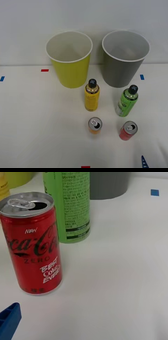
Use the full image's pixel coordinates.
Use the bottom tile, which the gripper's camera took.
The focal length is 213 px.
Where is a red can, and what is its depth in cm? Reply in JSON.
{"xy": [31, 244], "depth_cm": 19.9}
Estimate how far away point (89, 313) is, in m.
0.225
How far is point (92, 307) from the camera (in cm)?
23.1
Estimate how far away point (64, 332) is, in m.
0.207
